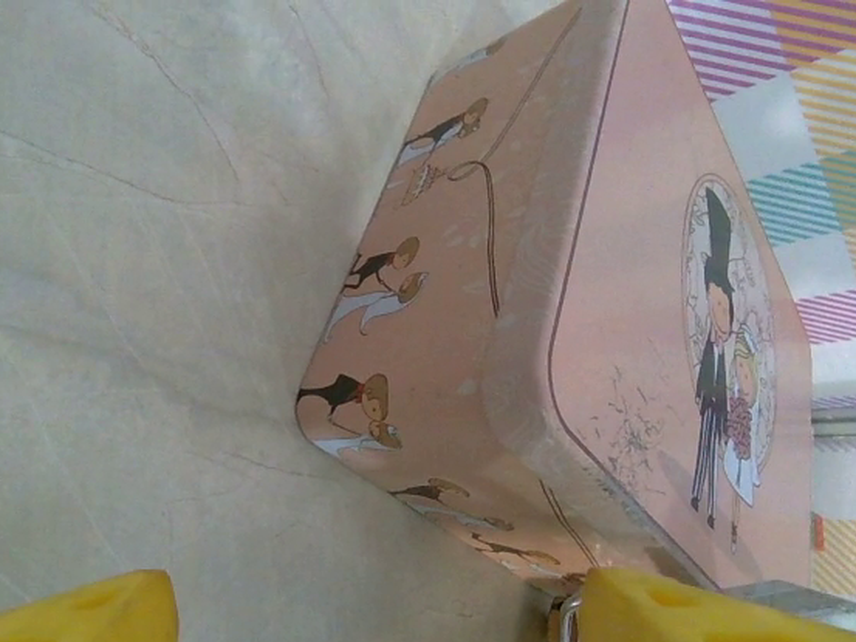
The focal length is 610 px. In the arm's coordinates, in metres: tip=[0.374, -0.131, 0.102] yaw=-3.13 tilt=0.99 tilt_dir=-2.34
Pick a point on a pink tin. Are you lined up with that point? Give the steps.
Pink tin: at (561, 359)
Going straight down, the gripper lands at: (129, 560)
Offset right in the picture ≈ 0.052 m
Offset up in the picture ≈ 0.044 m
Picture right, in the arm's axes = (cos(yaw), sin(yaw)) = (cos(-3.13), sin(-3.13)) = (-1.000, -0.012)
Picture up, in the arm's axes = (-sin(yaw), cos(yaw)) = (0.012, -1.000)
Move = offset right × picture right + offset up × picture up = 0.052 × (-1.000, -0.012) + 0.044 × (0.012, -1.000) = (-0.051, -0.045) m
Target = tip + move = (0.374, -0.131) + (-0.051, -0.045) = (0.323, -0.176) m
Length of the move = √((-0.051)² + (-0.045)²) = 0.068 m
Lined up (within 0.02 m)? 0.068 ≥ 0.02, so no
